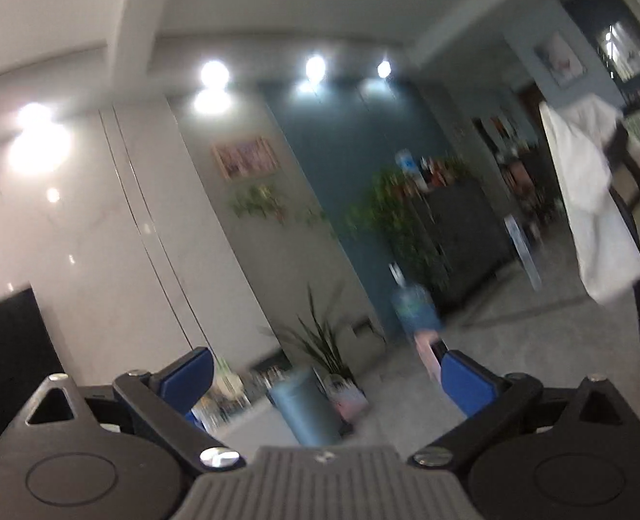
<question>So how far away from us is point (133,77) in this picture (feet)? Round it. Return JSON.</question>
<answer>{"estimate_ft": 6}</answer>
<question>Locate a blue bin with one point. Return JSON.</question>
<answer>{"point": [307, 407]}</answer>
